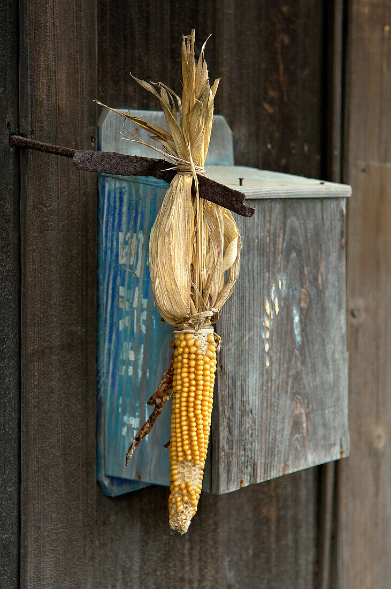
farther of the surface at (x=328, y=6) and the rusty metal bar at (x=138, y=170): The surface at (x=328, y=6).
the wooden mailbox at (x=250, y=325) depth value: 35.2 inches.
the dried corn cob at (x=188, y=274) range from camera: 31.4 inches.
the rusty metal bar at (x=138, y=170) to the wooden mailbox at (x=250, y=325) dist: 7.5 inches.
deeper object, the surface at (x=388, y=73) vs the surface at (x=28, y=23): The surface at (x=388, y=73).
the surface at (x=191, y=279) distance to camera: 31.8 inches.
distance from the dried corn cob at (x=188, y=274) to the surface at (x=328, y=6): 21.5 inches.
